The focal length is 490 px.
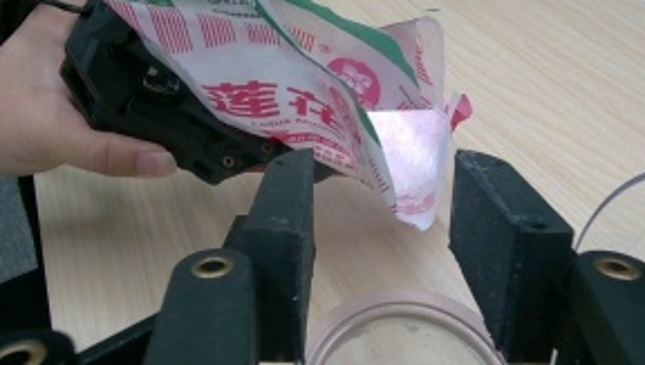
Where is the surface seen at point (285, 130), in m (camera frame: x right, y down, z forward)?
(-0.014, -0.020, 0.188)

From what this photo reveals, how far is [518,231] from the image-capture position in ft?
0.241

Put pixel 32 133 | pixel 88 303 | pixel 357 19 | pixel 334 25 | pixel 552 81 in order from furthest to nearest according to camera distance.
1. pixel 357 19
2. pixel 552 81
3. pixel 88 303
4. pixel 32 133
5. pixel 334 25

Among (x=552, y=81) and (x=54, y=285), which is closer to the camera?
(x=54, y=285)

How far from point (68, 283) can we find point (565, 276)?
28.3cm

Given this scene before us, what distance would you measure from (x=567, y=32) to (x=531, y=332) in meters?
0.456

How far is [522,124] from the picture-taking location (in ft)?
1.201

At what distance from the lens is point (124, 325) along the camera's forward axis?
0.267 m

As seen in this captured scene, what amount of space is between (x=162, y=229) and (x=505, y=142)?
0.808 ft

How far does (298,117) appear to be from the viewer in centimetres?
18.2

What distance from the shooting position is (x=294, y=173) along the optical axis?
9.5 centimetres

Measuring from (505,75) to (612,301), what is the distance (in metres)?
0.382

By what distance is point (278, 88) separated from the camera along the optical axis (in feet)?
0.568

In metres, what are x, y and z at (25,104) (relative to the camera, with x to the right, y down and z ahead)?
(-0.132, -0.035, 0.219)

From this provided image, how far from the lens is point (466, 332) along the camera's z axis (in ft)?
0.541

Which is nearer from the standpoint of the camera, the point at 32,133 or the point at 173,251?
the point at 32,133

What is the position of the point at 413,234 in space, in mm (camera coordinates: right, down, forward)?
(56, 32, 301)

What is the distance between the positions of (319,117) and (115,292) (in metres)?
0.175

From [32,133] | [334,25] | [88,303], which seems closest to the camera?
[334,25]

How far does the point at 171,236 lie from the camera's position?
306 mm

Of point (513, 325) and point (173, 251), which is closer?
point (513, 325)

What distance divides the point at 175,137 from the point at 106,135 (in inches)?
1.20

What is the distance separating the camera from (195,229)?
0.308 meters
